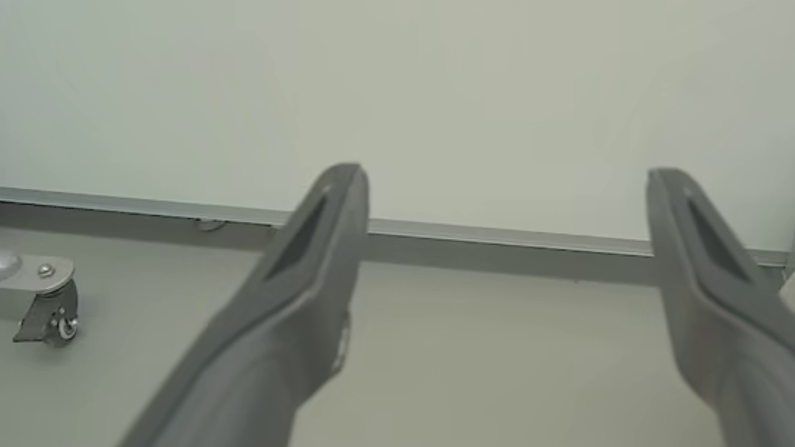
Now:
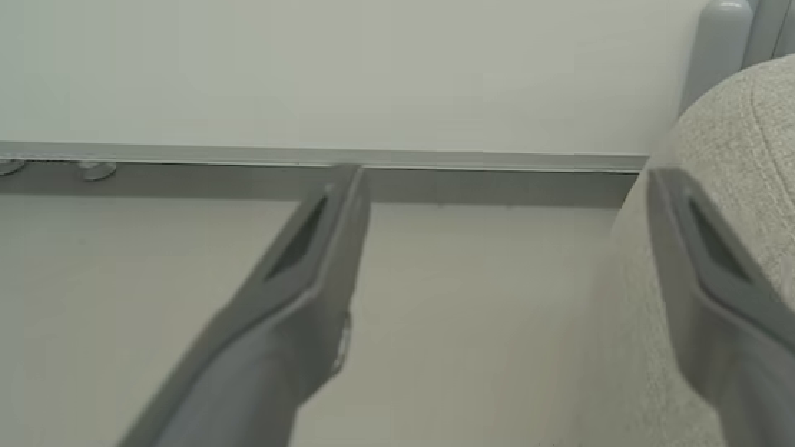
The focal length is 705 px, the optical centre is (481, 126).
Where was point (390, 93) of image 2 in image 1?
[545, 186]
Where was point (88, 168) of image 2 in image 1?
[276, 230]
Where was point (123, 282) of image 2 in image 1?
hidden
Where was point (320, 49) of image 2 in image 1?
[490, 147]
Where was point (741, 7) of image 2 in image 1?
out of view
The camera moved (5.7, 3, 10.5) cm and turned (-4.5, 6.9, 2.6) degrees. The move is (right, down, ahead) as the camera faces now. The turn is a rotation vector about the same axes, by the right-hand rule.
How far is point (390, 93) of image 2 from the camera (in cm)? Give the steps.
Same point in image 1: (545, 186)
Lens distortion: small
Without the rotation = (545, 186) rotated by (4.5, -6.9, -2.6) degrees = (461, 129)
Shift in x = 461 - 390 = 71 px
Pixels from centre = 461 - 481 = -20 px
Depth = (focal length · move right - pixels from centre · move ahead) / shift = (705 · 5.7 - (-20) · 10.5) / 71 = (4018.5 - (-210)) / 71 = 4228.5 / 71 = 59.6 cm
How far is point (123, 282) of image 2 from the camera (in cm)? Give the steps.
Same point in image 1: hidden, so can't triangulate
Estimated depth ≈ 59.3 cm
